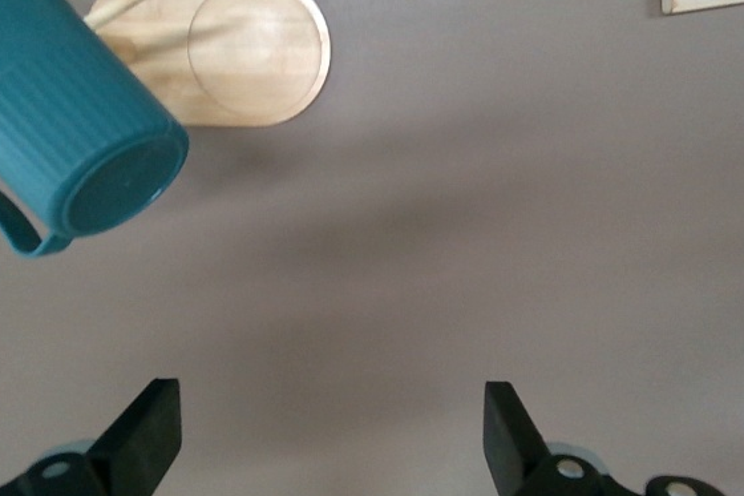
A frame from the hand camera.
The up/down move of the end effector in its own frame that lines it up with the cutting board near (227, 44) is seventeen centimetres up.
To be in line with the cutting board near (227, 44), the fingertips should slide eleven centimetres left.
The gripper's remaining advance to be level with the cutting board near (227, 44) is thirty-one centimetres.
